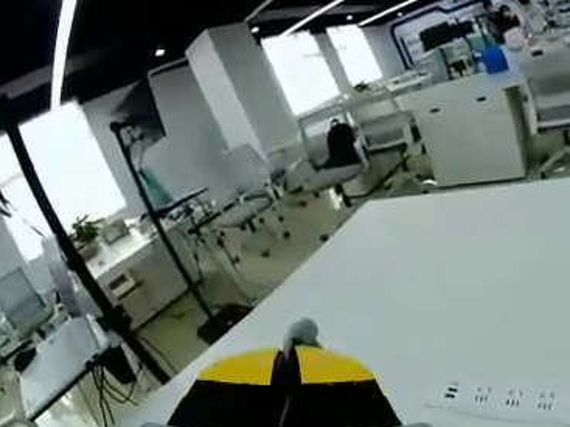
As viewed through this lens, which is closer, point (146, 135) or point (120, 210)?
point (146, 135)

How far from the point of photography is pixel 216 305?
2.550 m

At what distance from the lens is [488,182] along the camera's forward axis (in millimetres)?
2244

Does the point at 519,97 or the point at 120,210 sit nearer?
the point at 519,97

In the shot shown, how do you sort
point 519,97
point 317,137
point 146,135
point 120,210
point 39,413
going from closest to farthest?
point 39,413 → point 146,135 → point 519,97 → point 317,137 → point 120,210

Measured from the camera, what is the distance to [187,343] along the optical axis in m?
2.191

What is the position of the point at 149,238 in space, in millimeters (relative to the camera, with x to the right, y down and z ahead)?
(-902, 171, 2075)

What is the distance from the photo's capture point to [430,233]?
0.698 metres

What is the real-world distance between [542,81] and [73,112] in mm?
5410

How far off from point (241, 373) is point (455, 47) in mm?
5873

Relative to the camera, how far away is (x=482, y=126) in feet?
6.748

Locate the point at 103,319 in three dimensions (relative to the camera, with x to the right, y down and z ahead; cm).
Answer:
(-45.1, 26.9, 70.3)

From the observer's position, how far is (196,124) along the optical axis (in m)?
4.852

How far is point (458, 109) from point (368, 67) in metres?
3.759

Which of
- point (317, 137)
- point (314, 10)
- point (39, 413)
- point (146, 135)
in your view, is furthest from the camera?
point (314, 10)

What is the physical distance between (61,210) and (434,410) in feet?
15.423

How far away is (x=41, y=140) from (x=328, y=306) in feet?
15.510

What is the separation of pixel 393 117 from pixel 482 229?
2.144 metres

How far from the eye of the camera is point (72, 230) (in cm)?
260.4

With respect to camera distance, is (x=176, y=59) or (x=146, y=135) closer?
(x=146, y=135)

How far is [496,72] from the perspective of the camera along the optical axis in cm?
238.0

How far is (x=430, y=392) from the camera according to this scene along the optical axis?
0.349 meters

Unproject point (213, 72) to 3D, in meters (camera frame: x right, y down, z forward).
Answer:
(-0.976, -1.939, 4.163)
